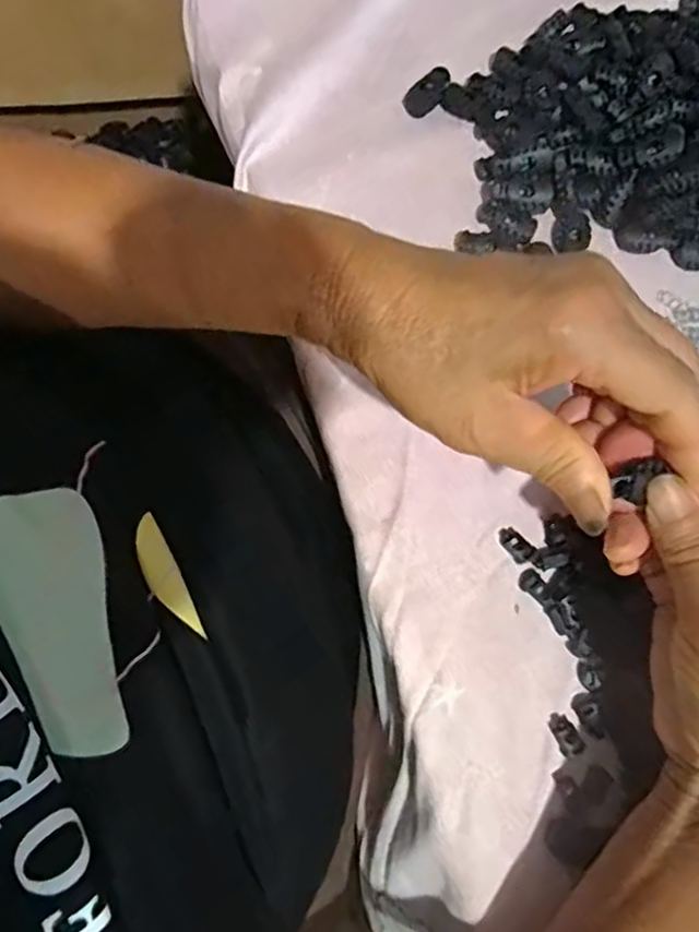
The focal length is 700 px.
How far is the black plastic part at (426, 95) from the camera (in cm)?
36.5
